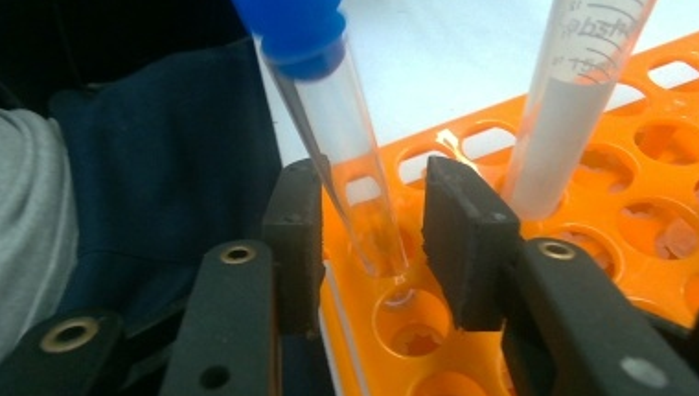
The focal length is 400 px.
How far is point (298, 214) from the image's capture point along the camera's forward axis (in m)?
0.077

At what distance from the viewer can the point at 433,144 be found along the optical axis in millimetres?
135

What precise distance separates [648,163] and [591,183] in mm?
16

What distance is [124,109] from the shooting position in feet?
1.057

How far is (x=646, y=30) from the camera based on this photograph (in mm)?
218

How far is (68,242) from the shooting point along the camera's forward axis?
24.8 cm

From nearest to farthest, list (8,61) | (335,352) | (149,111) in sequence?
1. (335,352)
2. (149,111)
3. (8,61)

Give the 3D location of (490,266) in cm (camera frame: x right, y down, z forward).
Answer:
(2.7, 1.3, 7.6)

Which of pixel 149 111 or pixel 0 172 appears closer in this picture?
pixel 0 172

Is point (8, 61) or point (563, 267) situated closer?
point (563, 267)

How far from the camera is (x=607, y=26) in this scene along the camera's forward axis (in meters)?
0.071

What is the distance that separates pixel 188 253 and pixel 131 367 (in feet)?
0.800

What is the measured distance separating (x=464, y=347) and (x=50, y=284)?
23.9 cm

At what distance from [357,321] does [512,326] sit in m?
0.042

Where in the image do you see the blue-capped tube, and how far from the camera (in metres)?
(324,113), 0.067 metres

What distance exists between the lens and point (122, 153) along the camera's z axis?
29.7 cm

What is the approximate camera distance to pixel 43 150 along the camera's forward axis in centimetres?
28.3

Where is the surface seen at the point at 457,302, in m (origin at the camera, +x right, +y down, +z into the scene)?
(0.022, 0.021, 0.081)
